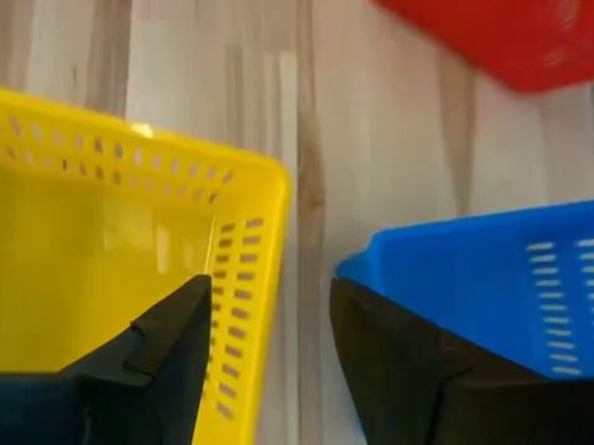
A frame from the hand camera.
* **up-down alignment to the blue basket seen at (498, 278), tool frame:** 6 centimetres down
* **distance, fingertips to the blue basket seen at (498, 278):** 19 centimetres
